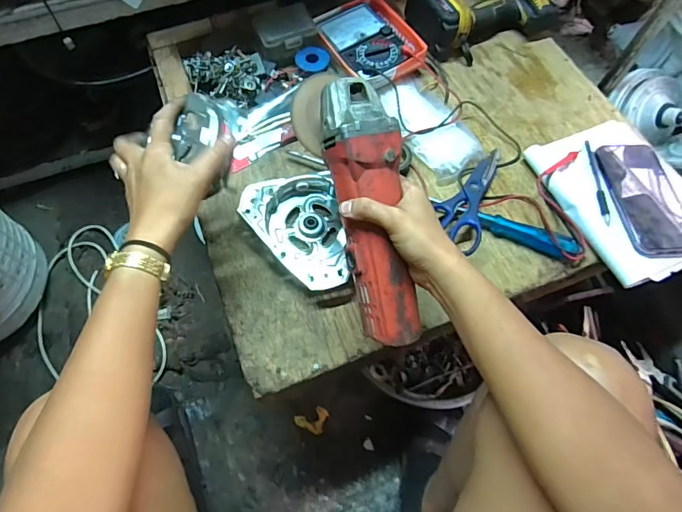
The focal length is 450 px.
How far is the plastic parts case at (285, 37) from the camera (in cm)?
74.9
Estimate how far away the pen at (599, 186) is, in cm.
62.1
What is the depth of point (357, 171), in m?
0.409
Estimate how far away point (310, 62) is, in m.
0.718
